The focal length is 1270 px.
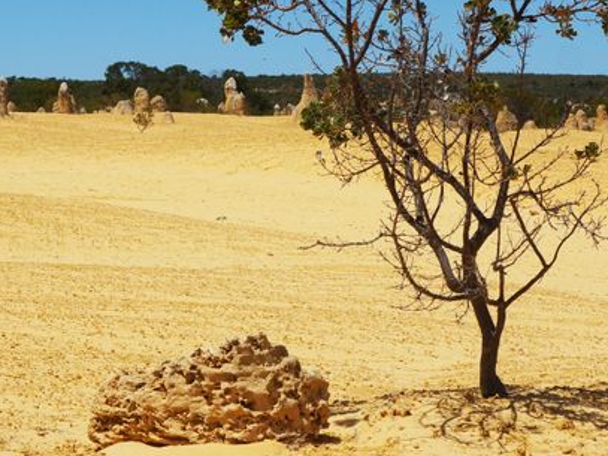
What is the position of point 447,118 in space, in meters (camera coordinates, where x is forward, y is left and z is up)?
(7.69, -0.87, 0.66)

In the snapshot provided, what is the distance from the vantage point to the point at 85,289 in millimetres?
13993

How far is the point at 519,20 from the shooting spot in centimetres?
748

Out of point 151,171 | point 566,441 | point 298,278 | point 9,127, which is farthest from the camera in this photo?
point 9,127

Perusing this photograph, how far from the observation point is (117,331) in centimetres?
1168

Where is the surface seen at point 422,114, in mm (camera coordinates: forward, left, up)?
(7762, -722, 695)

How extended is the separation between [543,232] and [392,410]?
1441cm

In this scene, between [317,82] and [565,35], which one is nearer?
[565,35]

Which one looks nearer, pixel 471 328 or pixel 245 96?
pixel 471 328

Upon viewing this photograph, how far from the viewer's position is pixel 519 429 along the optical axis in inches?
299

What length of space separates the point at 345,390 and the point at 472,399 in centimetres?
149

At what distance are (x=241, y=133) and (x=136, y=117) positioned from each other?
7.43m

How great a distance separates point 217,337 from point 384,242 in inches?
337

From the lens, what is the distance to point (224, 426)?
24.0ft

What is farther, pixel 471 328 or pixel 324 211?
pixel 324 211

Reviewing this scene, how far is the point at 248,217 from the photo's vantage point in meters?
24.1

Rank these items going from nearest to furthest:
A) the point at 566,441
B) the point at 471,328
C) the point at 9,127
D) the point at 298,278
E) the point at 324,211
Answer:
1. the point at 566,441
2. the point at 471,328
3. the point at 298,278
4. the point at 324,211
5. the point at 9,127

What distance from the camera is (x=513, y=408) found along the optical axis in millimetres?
7984

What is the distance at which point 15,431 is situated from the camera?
804 cm

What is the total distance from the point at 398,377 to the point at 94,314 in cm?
357

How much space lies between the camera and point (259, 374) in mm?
7429

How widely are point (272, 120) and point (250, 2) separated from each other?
36831 millimetres

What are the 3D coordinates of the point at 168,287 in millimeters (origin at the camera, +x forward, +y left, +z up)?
(14475, 1544, -675)
